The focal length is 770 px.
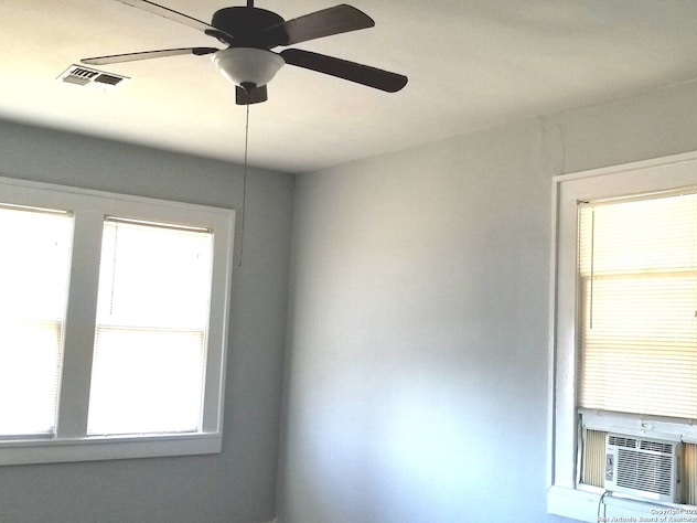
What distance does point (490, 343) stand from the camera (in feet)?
12.6

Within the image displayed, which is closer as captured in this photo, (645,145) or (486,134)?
(645,145)

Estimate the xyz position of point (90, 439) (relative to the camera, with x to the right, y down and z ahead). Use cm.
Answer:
(-147, 102, 440)

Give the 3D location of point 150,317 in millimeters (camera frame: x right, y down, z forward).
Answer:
(-1208, 340, 4699)

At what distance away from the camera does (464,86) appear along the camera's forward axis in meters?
3.38

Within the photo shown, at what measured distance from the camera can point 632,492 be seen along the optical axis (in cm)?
318

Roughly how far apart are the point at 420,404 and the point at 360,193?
138cm

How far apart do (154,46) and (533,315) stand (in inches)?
81.6

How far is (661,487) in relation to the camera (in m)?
3.10

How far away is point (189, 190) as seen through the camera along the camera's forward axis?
16.0ft

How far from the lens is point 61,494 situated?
170 inches

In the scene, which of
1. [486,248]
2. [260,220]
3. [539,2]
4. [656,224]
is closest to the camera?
[539,2]

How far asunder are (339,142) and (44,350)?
2.03 metres

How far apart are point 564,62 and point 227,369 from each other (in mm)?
2919

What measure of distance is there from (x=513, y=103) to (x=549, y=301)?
939 millimetres

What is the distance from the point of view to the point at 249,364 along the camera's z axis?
508 centimetres

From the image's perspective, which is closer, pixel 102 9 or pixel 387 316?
pixel 102 9

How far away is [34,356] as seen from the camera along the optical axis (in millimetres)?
4281

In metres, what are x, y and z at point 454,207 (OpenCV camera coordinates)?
(0.57, -0.29, 4.13)

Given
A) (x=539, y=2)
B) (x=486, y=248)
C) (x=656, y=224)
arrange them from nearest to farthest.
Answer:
(x=539, y=2) < (x=656, y=224) < (x=486, y=248)

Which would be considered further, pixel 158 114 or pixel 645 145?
pixel 158 114

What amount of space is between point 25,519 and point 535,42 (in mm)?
3575

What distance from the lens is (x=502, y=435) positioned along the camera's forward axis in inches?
147
